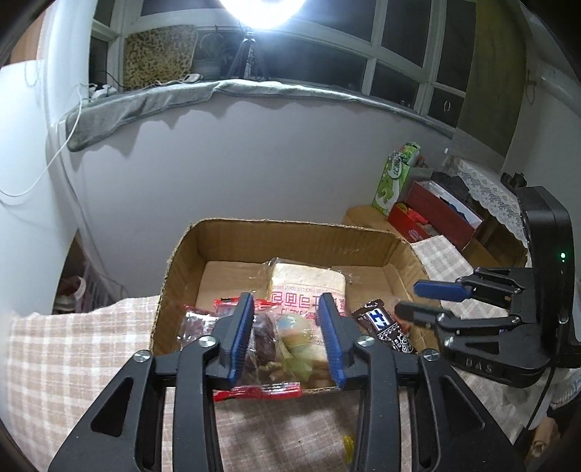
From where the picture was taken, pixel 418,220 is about 0.735 m away.
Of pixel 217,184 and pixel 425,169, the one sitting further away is pixel 425,169.
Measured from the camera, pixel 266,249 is 0.262 m away.
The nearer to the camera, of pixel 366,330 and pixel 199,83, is pixel 366,330.
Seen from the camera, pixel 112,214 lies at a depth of 0.491 m.
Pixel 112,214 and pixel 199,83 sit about 0.424 m from each other.
